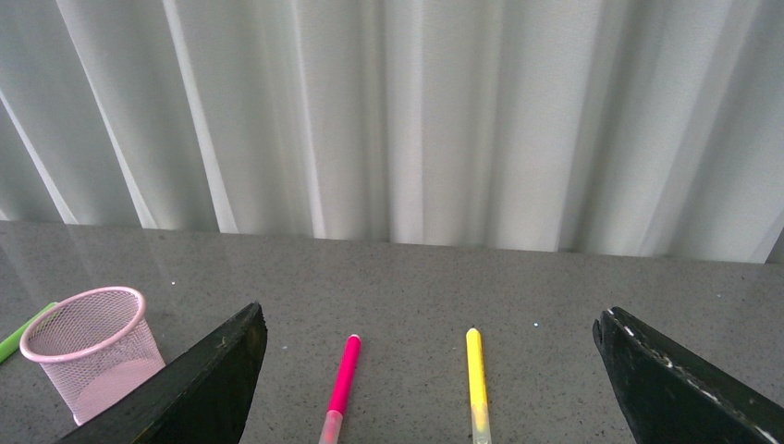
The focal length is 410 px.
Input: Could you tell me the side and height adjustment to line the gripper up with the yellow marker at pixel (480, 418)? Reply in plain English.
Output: I'd say 3.0 in right and 11.4 in down.
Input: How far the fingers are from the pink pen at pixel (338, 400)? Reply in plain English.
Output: Roughly 13.8 in.
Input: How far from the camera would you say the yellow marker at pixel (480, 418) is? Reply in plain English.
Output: Roughly 15.8 in.
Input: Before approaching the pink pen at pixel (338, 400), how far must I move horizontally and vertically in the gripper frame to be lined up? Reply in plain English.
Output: Go 2.5 in left and 11.2 in down.
